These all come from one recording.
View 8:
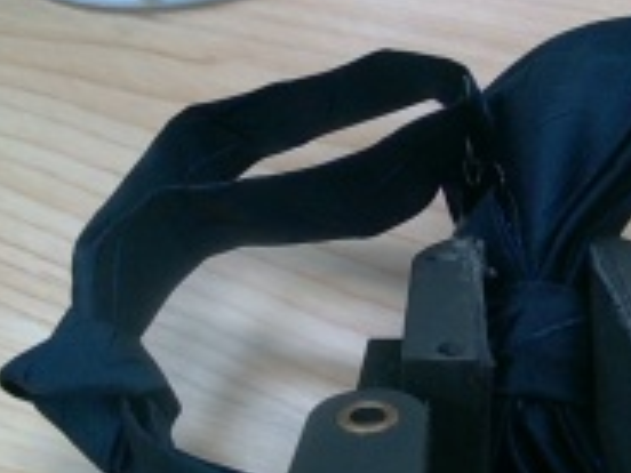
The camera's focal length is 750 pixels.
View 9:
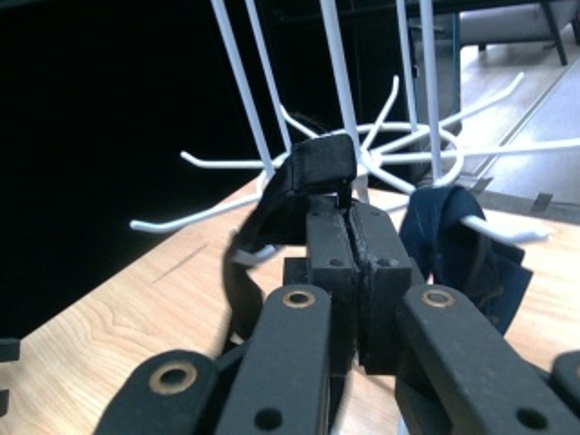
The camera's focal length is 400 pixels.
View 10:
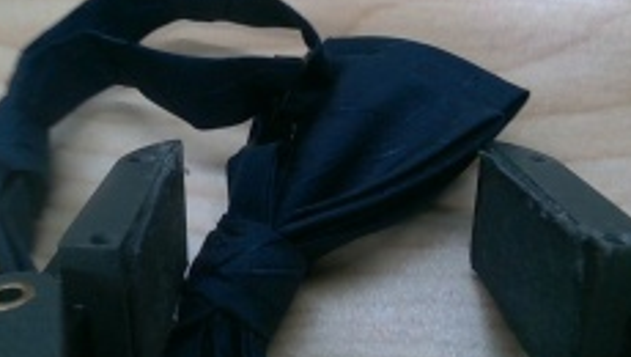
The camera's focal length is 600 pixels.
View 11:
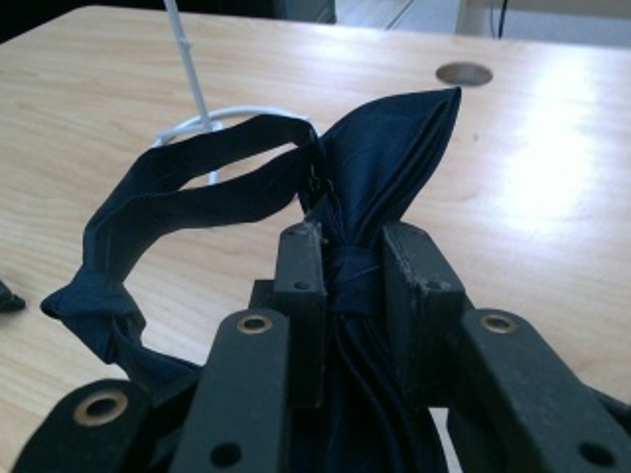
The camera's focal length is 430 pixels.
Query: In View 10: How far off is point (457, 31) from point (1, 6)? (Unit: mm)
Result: 133
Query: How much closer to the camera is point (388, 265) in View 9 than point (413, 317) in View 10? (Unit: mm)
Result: 30
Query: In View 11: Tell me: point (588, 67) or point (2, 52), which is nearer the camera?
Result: point (588, 67)
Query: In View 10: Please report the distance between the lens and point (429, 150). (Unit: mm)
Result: 98
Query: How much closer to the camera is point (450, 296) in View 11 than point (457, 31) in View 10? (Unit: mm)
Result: 64
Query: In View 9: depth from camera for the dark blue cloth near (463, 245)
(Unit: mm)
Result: 143
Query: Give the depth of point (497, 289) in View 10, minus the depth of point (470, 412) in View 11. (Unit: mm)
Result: 35
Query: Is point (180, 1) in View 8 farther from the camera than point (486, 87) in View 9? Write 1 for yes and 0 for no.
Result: 0
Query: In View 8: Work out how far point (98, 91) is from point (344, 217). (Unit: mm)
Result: 102
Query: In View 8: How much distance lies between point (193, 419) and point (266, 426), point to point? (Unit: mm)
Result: 14
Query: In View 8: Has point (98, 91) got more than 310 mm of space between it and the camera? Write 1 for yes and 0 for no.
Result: 0
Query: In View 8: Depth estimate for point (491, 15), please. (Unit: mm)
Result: 202
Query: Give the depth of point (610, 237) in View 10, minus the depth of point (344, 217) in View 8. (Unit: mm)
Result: -76
